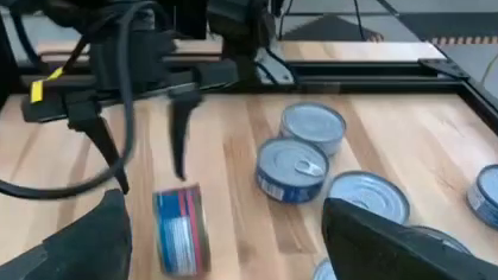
the blue-labelled tin near column 291, row 163 grasp width	0.081 m
